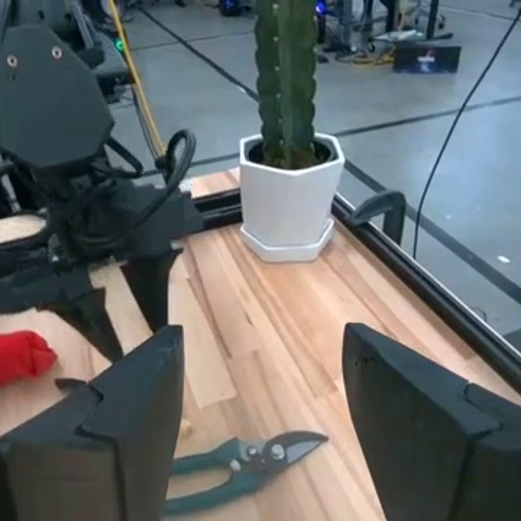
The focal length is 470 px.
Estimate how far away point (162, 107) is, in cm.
395.3
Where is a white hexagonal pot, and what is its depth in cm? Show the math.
Location: (288, 196)
Edges: (242, 197), (332, 197)
Size in the image = 332 − 242 = 90 px
Physical size ≈ 11.4 cm
Depth = focal length × physical size / size in the image = 470 × 11.4 / 90 = 59.5 cm
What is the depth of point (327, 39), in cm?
504.1
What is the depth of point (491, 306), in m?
1.743
